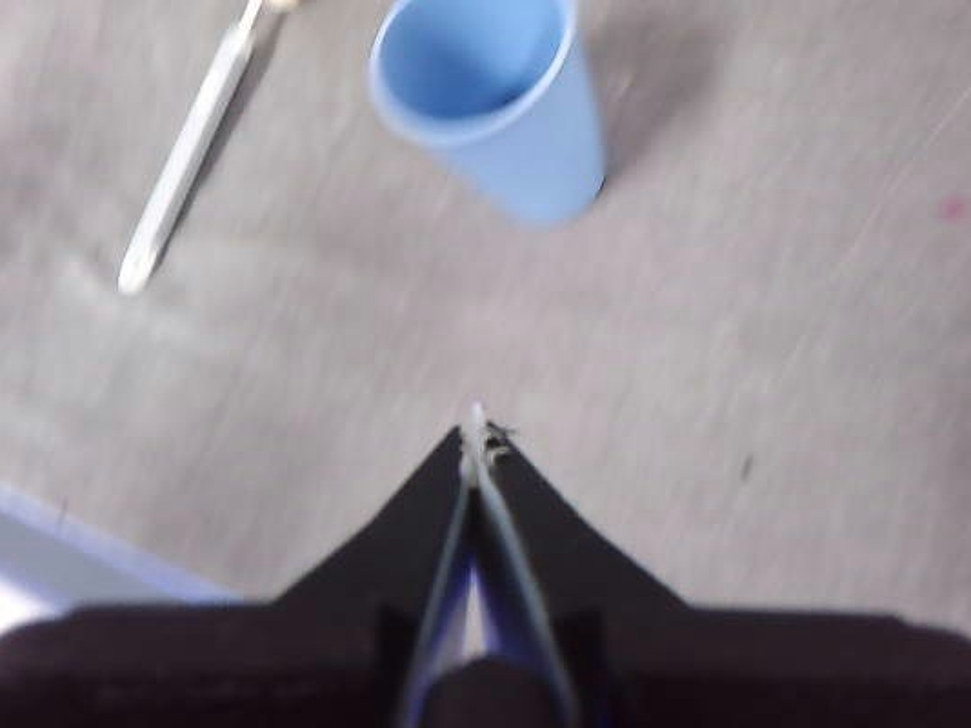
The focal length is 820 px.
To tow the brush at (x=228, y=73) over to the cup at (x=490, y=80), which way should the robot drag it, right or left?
right

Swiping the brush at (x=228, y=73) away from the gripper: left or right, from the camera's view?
left

